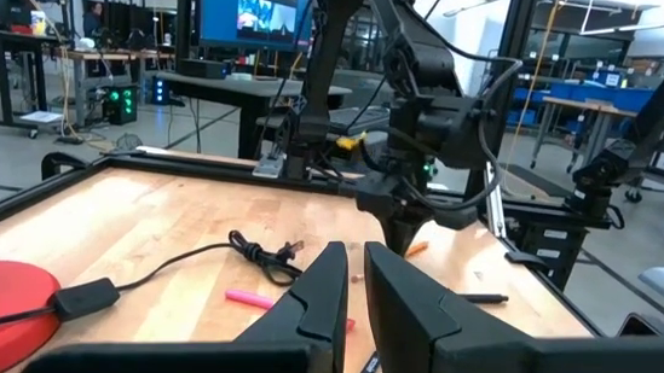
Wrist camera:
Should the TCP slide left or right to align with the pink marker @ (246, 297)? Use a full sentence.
Relative to my fingers, the pink marker @ (246, 297) is on my left.
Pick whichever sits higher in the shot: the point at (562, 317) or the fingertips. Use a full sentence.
In the shot, the fingertips appear higher than the point at (562, 317).
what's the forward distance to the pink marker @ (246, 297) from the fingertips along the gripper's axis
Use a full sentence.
Looking down the gripper's axis, the fingertips are behind the pink marker @ (246, 297) by 25.4 cm.
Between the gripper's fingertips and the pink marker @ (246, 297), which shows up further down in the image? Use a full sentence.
In the image, the pink marker @ (246, 297) appears further down.
